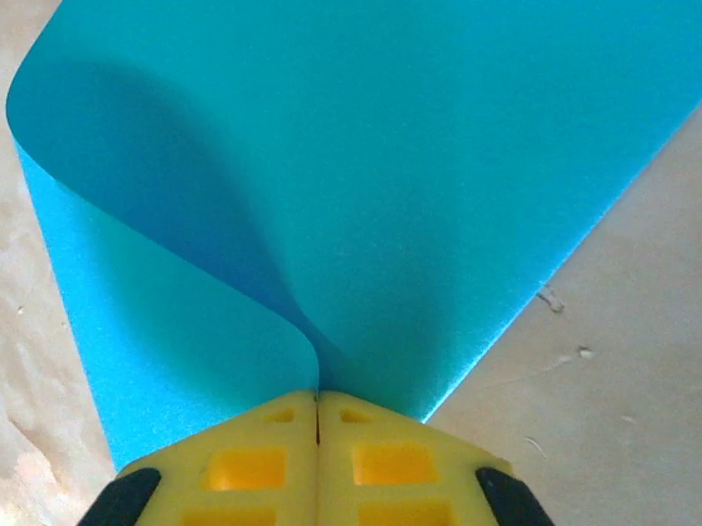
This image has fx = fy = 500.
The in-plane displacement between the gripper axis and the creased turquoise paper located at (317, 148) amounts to 0.0 cm to the right and 4.9 cm up.
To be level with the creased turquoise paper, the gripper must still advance 1.1 cm.
